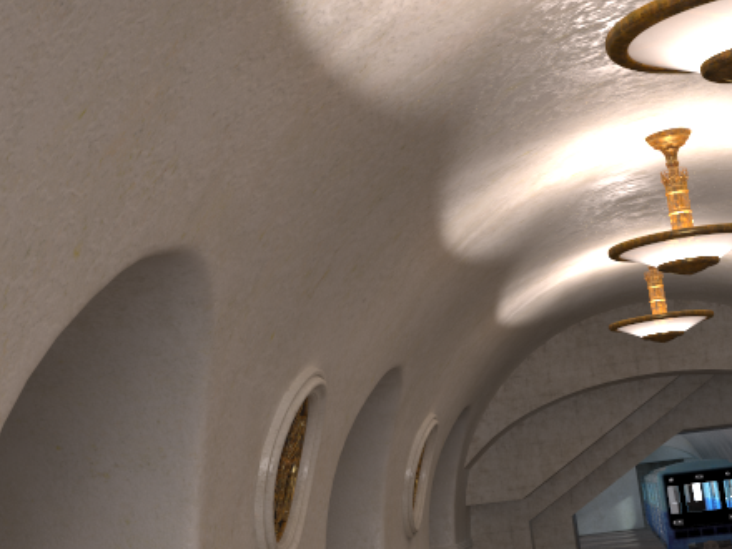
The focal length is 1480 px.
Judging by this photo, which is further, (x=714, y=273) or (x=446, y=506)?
(x=446, y=506)

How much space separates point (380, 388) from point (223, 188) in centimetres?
663

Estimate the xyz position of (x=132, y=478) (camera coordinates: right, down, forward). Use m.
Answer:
(-1.12, 0.98, 7.03)

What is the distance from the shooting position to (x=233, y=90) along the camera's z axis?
521 cm

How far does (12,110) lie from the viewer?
393 centimetres

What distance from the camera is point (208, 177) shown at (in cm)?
554

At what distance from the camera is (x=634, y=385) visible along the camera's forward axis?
20063mm

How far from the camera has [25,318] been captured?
15.0 feet

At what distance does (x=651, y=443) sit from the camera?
21.4m

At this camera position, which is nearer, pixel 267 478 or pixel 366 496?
pixel 267 478

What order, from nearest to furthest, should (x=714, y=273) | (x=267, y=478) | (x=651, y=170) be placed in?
(x=267, y=478) → (x=651, y=170) → (x=714, y=273)

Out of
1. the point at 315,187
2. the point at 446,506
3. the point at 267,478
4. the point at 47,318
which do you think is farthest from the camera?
the point at 446,506

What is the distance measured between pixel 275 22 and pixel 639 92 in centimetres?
416

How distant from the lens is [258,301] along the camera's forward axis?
7.05m

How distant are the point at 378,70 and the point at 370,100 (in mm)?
255

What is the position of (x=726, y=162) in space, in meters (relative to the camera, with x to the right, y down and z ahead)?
(2.64, -0.83, 10.99)

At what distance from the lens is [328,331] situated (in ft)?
28.7

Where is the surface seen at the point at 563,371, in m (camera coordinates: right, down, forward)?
(2.55, 1.26, 19.35)

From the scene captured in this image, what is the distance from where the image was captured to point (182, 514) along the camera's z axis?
703 cm

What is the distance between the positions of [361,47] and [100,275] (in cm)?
153

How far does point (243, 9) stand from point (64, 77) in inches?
35.3

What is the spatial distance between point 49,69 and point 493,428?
15817 mm

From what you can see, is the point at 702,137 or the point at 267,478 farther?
the point at 702,137
